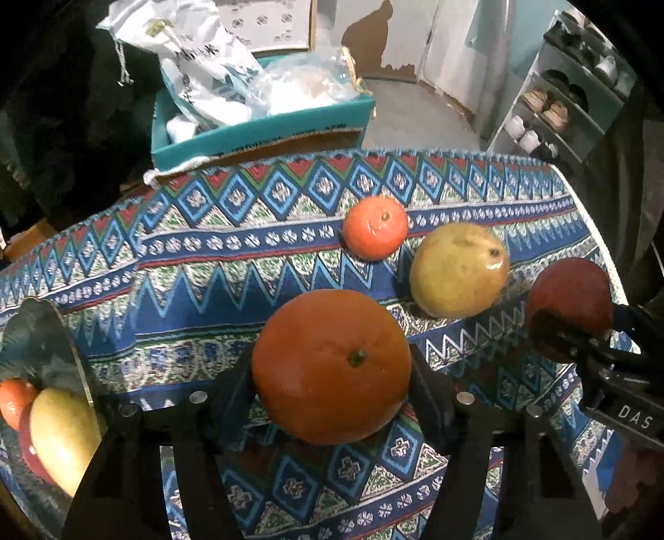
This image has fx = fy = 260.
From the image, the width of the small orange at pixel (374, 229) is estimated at 0.046 meters.
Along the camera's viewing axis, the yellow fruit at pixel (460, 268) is 0.127 meters out.
